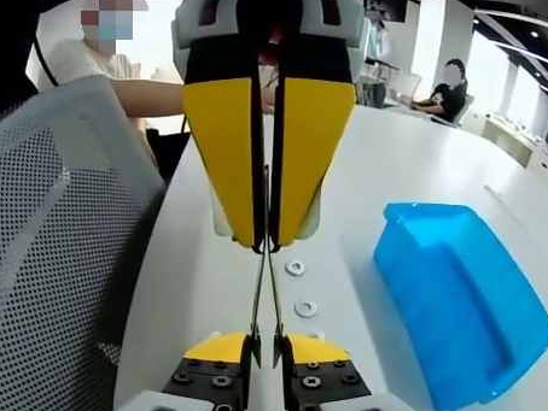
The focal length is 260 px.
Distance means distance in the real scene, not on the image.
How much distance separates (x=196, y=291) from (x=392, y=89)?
12.034ft

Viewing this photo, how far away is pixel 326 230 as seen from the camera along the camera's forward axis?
0.790ft

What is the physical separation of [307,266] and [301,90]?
16.1 cm

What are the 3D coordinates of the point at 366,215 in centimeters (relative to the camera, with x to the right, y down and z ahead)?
(10.1, 1.0, 26.8)

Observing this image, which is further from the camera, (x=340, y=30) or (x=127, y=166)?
(x=127, y=166)

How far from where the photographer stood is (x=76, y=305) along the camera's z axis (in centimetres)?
13.6

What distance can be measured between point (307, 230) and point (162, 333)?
135 mm

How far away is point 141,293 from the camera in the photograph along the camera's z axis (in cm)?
16.4

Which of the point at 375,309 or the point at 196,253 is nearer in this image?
the point at 375,309

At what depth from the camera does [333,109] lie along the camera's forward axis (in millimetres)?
64

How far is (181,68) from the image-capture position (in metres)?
0.074

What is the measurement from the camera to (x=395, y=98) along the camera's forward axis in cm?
292.1

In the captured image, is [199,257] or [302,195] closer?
[302,195]

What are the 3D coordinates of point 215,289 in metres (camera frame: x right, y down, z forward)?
(-0.043, 0.061, 0.176)

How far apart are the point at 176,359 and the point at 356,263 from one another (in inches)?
6.36

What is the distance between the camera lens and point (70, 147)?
169 mm

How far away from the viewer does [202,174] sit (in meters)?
0.308
